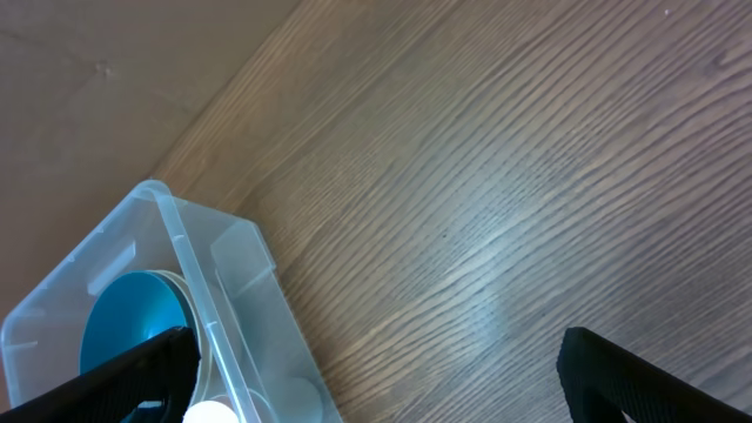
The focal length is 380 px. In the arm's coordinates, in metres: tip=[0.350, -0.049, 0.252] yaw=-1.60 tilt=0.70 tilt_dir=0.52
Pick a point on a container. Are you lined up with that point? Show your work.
Container: at (166, 219)
Where the gripper would land if lowered vertically: (494, 292)
Error right in the image ~ -0.257 m
Error up in the image ~ 0.061 m
Image right, in the arm's axes = (cos(yaw), sin(yaw)) = (cos(-1.60), sin(-1.60)) = (-0.029, -1.000)
Image up, in the arm's axes = (-sin(yaw), cos(yaw)) = (1.000, -0.029)
Move = error right * image right + error up * image up = -0.257 * (-0.029, -1.000) + 0.061 * (1.000, -0.029) = (0.068, 0.255) m
Target = tip + move = (0.350, -0.049) + (0.068, 0.255) = (0.418, 0.206) m
Distance to move = sqrt(0.068**2 + 0.255**2) = 0.264 m
Lined up (within 0.02 m)? 0.264 >= 0.02, so no
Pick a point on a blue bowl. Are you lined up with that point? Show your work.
Blue bowl: at (142, 307)
Where the gripper would land if lowered vertically: (494, 292)
Error right in the image ~ -0.379 m
Error up in the image ~ -0.027 m
Image right, in the arm's axes = (cos(yaw), sin(yaw)) = (cos(-1.60), sin(-1.60)) = (-0.029, -1.000)
Image up, in the arm's axes = (-sin(yaw), cos(yaw)) = (1.000, -0.029)
Move = error right * image right + error up * image up = -0.379 * (-0.029, -1.000) + (-0.027) * (1.000, -0.029) = (-0.016, 0.380) m
Target = tip + move = (0.350, -0.049) + (-0.016, 0.380) = (0.334, 0.331) m
Distance to move = sqrt((-0.016)**2 + 0.380**2) = 0.380 m
Lined up (within 0.02 m)? 0.380 >= 0.02, so no
